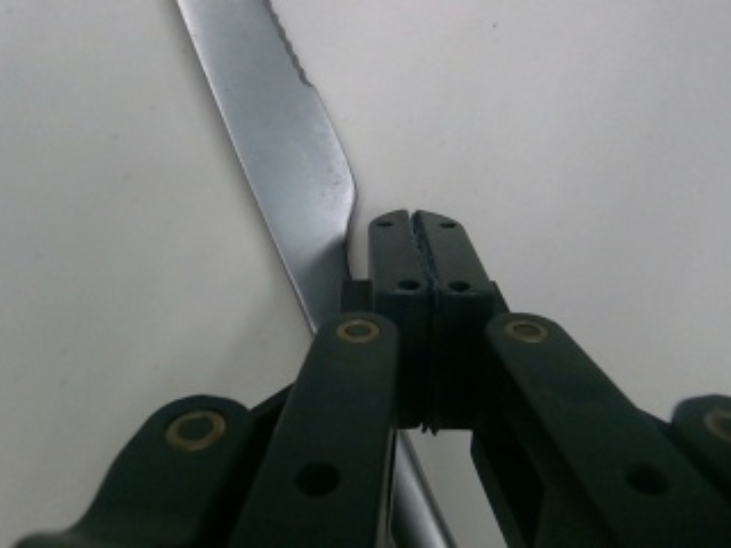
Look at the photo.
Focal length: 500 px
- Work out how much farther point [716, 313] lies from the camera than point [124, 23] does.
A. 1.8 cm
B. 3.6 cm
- B
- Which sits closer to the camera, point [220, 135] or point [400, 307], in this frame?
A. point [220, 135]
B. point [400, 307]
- B
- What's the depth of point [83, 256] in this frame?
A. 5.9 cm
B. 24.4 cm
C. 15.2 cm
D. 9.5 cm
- D
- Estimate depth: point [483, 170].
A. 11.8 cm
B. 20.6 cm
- A
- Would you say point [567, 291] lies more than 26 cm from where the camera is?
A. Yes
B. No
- B
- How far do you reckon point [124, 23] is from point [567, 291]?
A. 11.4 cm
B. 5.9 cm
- A
